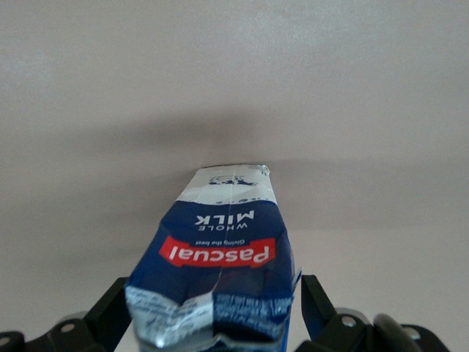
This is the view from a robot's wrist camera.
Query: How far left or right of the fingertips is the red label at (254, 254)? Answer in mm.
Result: The lateral move that lines the hand up with the red label at (254, 254) is 19 millimetres to the right.
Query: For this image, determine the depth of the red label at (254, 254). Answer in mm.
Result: The distance between the camera and the red label at (254, 254) comes out to 132 millimetres.
